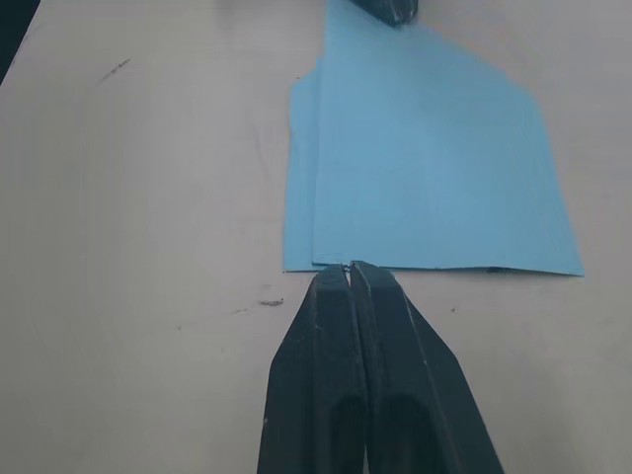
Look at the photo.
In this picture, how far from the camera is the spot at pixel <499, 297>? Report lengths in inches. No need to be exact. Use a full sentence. Measured from the camera, the spot at pixel <499, 297> is 4 in away.
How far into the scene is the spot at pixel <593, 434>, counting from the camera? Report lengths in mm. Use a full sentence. The distance between the lens and the spot at pixel <593, 434> is 91 mm.
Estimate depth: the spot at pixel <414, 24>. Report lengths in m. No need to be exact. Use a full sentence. The range from the camera to the spot at pixel <414, 24> is 0.16 m.
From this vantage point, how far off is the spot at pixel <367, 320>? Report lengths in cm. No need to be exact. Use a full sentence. From the lens, the spot at pixel <367, 320> is about 7 cm away.
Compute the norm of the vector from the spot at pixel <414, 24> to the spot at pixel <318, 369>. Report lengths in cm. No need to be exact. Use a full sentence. The spot at pixel <318, 369> lies at a distance from the spot at pixel <414, 24> of about 15 cm.
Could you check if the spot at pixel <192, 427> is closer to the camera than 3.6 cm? No.
